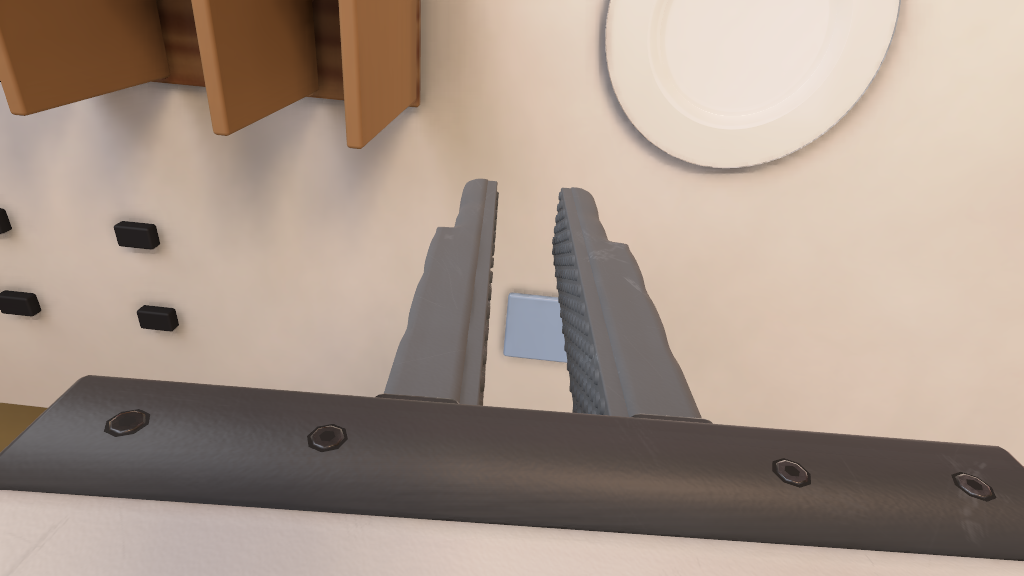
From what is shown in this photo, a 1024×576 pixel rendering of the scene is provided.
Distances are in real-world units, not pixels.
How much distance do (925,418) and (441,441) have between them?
0.553 m

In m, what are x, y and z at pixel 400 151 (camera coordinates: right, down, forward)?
(-0.078, -0.096, 0.411)

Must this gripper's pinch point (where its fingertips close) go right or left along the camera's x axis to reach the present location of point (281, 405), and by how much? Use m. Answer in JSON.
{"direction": "left", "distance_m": 0.035}

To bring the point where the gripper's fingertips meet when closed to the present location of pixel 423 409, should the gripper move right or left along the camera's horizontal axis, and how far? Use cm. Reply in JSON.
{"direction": "left", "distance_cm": 1.7}

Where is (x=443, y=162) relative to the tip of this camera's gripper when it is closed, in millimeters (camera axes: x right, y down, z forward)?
(-53, -63, 206)

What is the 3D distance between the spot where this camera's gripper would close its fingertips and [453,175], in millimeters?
222

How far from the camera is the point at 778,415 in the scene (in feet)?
1.632

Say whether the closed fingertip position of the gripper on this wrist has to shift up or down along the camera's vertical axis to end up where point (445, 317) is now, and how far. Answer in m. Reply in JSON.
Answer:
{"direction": "down", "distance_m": 0.031}

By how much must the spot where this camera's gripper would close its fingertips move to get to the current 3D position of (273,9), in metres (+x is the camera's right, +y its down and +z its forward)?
(-0.132, -0.123, 0.105)

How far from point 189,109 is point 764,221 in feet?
1.353

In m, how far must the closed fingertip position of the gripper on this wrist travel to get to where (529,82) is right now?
0.207

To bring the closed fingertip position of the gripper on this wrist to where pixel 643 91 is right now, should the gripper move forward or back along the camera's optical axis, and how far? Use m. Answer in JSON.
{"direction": "forward", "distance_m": 0.166}

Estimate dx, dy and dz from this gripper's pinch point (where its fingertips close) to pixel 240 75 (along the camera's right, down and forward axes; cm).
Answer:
(-13.7, -7.8, 7.9)

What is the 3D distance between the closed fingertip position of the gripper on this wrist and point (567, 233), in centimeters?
4.1

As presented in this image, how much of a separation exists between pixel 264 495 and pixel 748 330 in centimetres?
45.0

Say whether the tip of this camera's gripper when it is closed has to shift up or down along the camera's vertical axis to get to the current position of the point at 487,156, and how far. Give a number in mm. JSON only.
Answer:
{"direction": "up", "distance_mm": 66}

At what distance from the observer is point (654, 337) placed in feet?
0.394

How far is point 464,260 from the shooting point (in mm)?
142

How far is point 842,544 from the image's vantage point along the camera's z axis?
0.214ft

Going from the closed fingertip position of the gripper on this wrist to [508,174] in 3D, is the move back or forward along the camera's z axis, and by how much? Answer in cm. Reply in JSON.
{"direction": "forward", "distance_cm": 20.7}
